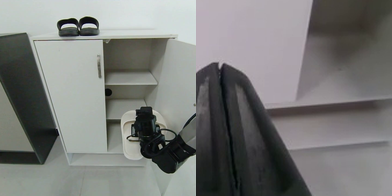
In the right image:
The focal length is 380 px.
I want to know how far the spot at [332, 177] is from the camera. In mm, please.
I'd say 767mm.
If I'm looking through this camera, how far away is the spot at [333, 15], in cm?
87.5cm from the camera.
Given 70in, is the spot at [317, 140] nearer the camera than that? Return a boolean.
true
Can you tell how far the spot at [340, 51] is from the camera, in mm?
825mm.
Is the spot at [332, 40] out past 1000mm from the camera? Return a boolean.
false
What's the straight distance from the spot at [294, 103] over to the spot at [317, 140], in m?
0.141m
